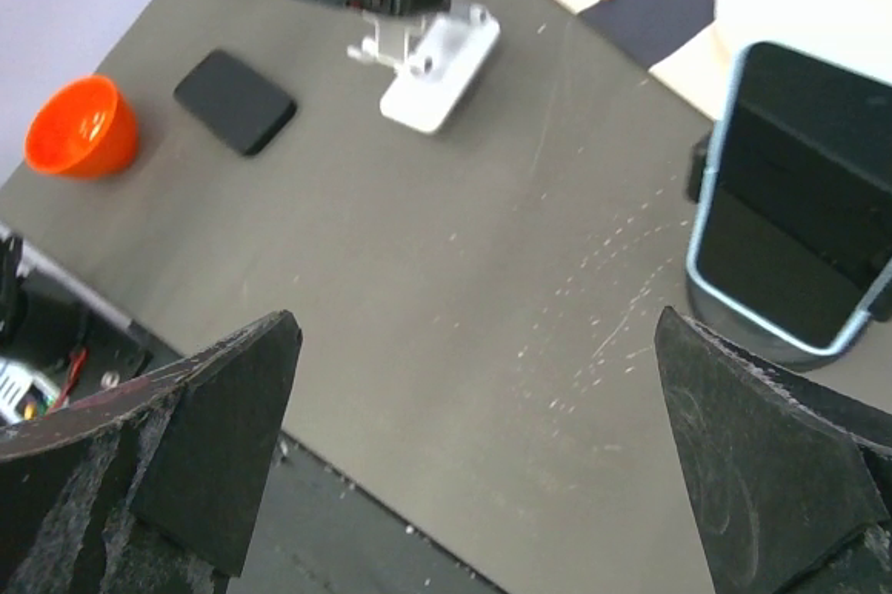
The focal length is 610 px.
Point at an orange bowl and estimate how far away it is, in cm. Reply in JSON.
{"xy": [83, 131], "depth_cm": 63.2}
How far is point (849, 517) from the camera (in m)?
0.07
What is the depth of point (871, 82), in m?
0.17
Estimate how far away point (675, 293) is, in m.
0.41
